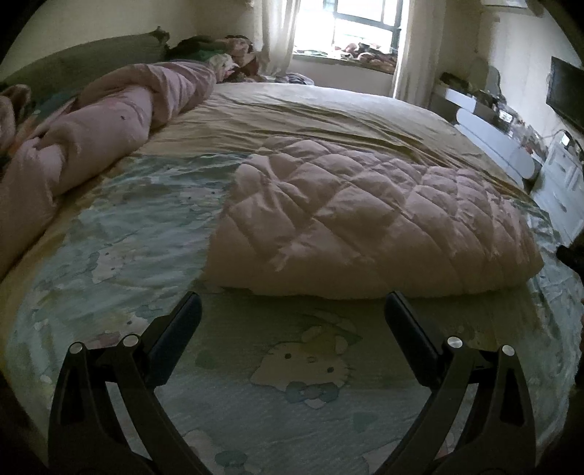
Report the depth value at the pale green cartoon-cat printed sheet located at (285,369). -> Approx. 194mm.
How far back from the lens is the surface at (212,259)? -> Approx. 225mm.
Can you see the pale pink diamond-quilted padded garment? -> Yes.
